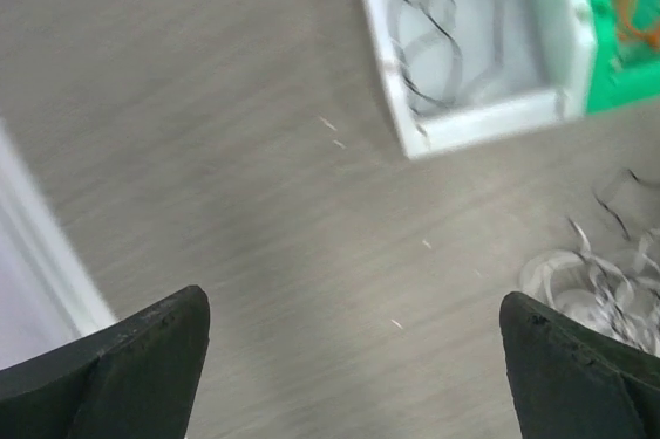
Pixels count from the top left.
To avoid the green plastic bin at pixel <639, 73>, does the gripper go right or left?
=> left
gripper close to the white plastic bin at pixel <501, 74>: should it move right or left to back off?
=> left
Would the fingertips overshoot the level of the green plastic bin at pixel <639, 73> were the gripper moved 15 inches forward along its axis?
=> Yes
